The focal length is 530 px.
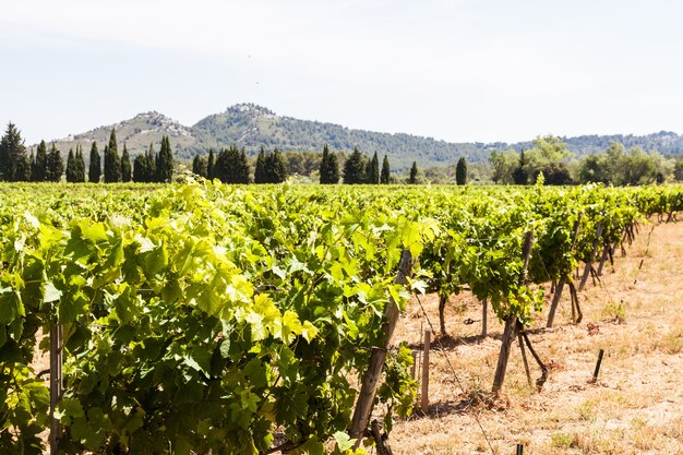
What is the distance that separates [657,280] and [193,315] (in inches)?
600

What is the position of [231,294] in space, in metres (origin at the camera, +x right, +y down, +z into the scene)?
(-0.46, 0.28, 2.21)

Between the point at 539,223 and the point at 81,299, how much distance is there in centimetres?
661

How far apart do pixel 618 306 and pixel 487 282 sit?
6.34 metres

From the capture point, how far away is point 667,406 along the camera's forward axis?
6824 millimetres

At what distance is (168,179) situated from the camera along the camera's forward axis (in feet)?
234

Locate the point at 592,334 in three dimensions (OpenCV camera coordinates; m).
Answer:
(4.80, 2.04, 10.07)

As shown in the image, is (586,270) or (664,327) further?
(586,270)

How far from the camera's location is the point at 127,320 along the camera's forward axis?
2.35 m

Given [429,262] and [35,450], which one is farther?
[429,262]

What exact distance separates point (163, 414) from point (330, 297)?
1125mm

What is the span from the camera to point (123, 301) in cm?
235

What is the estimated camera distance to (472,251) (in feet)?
22.7

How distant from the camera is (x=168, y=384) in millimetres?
2832

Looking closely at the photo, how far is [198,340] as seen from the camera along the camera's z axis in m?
2.89

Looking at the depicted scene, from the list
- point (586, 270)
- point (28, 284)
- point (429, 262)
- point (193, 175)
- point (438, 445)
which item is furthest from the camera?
point (586, 270)

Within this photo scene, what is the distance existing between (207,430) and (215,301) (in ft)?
3.24

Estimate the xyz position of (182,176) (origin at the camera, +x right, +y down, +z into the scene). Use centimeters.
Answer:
(-134, -43, 446)

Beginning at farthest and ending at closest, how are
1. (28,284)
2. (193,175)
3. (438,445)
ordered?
(438,445), (193,175), (28,284)

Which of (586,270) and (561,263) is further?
(586,270)

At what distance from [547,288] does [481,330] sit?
4.53 meters

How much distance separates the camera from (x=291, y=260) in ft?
11.2

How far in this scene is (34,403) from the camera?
121 inches
